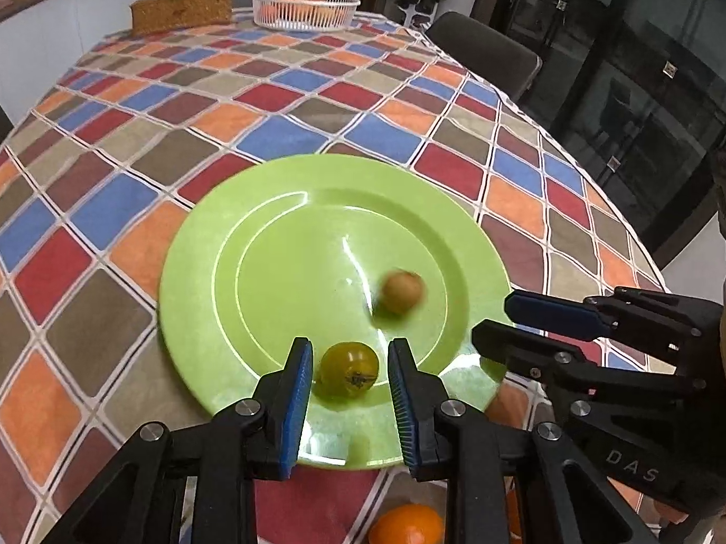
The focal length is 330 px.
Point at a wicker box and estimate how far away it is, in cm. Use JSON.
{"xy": [182, 15], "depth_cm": 51.4}
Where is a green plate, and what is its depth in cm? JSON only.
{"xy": [302, 249], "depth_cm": 21.0}
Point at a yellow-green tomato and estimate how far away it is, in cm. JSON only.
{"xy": [348, 371], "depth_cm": 14.3}
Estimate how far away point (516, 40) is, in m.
1.28
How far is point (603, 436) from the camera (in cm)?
6.2
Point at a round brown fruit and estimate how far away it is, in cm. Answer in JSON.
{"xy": [398, 293], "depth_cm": 18.2}
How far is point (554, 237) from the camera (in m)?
0.28
